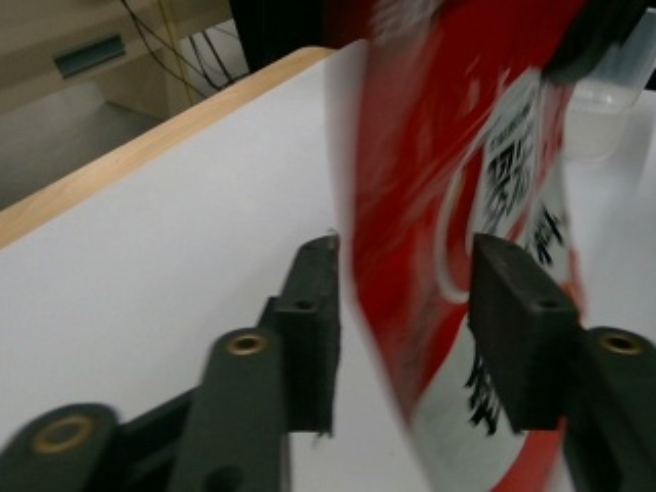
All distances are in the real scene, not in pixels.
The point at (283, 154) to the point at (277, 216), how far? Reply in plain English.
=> Roughly 3.6 inches.
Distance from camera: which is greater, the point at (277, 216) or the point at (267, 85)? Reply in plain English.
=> The point at (267, 85) is the more distant one.
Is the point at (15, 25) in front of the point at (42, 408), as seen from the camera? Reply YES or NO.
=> NO.
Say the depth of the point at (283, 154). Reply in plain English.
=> About 16.8 inches from the camera.
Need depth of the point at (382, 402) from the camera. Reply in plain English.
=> 9.3 inches from the camera.
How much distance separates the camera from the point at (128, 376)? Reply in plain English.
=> Somewhere near 10.5 inches.
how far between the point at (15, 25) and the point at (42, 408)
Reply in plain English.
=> 51.5 inches or so.
